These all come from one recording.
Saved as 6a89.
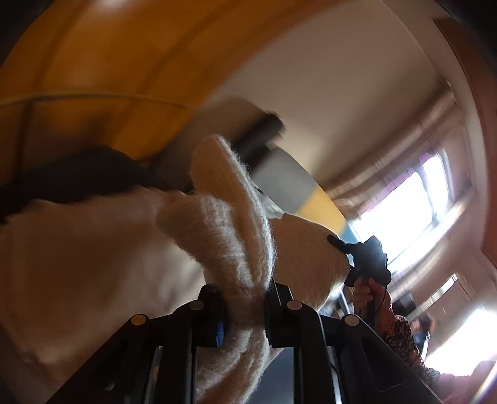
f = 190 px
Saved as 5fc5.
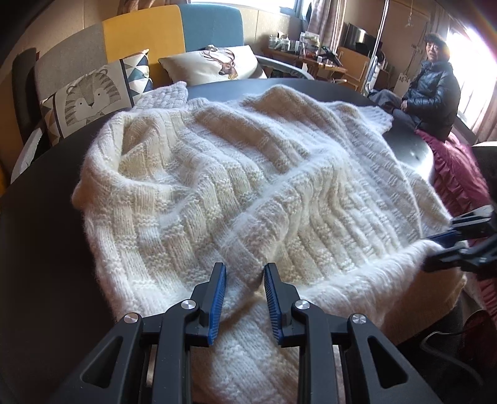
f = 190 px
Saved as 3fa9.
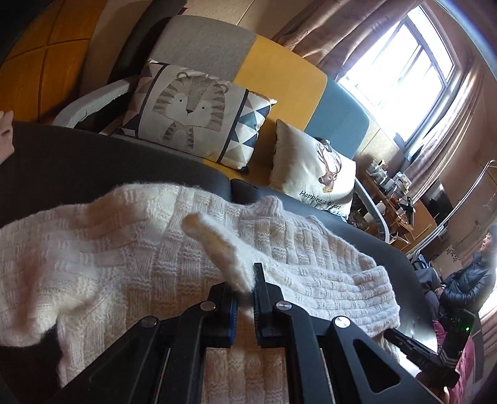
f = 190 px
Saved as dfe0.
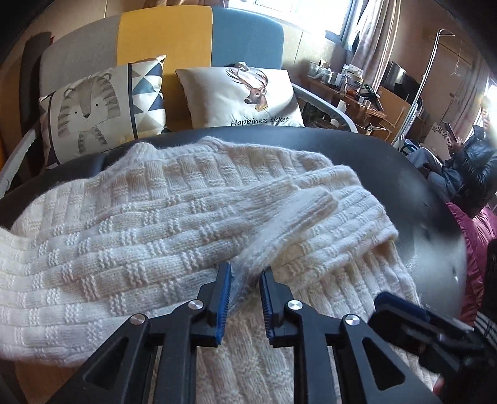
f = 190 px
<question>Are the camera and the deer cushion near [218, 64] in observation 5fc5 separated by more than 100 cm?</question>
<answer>No</answer>
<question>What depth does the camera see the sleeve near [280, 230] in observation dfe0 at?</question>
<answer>~13.3 cm</answer>
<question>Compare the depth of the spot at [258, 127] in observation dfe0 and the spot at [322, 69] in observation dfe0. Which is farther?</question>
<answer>The spot at [322, 69] in observation dfe0</answer>
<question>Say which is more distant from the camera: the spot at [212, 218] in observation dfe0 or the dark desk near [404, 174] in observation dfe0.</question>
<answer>The dark desk near [404, 174] in observation dfe0</answer>
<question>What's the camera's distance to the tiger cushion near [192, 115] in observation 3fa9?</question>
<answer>~55.4 cm</answer>
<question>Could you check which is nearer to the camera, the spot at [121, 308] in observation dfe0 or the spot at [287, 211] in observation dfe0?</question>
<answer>The spot at [121, 308] in observation dfe0</answer>
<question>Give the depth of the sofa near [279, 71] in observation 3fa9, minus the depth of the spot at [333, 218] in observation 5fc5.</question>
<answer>45.9 cm</answer>
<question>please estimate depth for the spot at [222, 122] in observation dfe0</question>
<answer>~59.4 cm</answer>
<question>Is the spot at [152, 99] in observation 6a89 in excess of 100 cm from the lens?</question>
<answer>No</answer>
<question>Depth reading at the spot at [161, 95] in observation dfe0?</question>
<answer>~52.5 cm</answer>
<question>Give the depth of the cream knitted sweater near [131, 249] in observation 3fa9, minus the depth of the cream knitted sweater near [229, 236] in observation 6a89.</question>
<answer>5.8 cm</answer>
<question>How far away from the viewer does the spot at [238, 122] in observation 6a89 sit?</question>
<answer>~112.5 cm</answer>
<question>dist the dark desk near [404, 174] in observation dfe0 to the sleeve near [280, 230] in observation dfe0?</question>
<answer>~48.8 cm</answer>
